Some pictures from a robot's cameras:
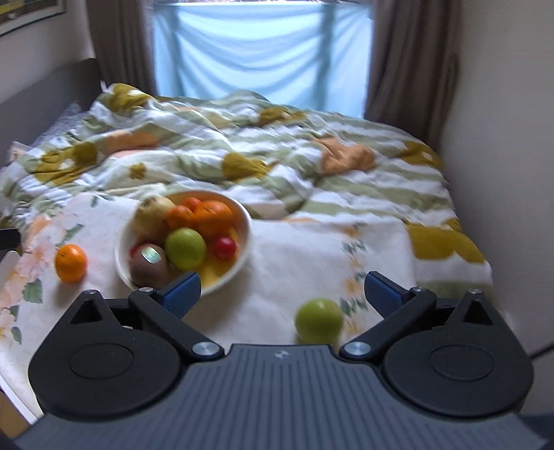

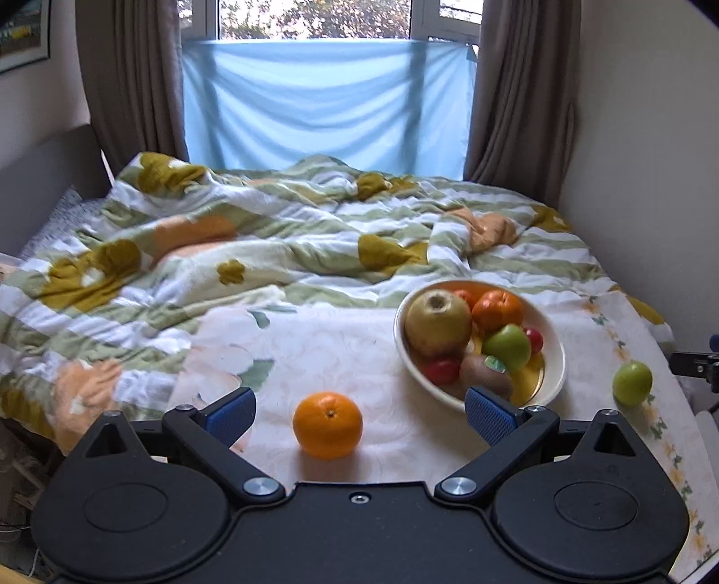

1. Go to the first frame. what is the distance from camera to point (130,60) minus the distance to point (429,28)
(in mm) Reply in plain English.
Roughly 318 millimeters.
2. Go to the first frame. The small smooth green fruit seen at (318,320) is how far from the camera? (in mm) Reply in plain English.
It's about 237 millimeters away.
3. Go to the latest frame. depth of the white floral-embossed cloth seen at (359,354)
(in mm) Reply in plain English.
357 millimeters or so.
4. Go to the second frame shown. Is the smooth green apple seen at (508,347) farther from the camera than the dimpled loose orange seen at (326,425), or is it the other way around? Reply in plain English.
I think the smooth green apple.
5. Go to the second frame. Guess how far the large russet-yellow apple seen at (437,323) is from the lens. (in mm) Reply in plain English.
Somewhere near 318 millimeters.
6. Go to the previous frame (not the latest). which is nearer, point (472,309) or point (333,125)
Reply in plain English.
Point (472,309) is closer.
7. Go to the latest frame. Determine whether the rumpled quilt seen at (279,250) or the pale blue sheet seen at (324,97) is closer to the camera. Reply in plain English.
That would be the rumpled quilt.
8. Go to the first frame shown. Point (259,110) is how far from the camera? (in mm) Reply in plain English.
The camera is 1129 millimeters from point (259,110).
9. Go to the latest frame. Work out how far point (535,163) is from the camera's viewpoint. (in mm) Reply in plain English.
About 1247 millimeters from the camera.
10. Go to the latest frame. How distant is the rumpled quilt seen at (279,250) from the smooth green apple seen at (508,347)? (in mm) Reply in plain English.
Straight line: 582 millimeters.
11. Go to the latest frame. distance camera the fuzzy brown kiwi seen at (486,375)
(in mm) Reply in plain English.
278 millimeters from the camera.
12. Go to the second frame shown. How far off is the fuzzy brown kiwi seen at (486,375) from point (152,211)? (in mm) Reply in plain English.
Roughly 999 millimeters.
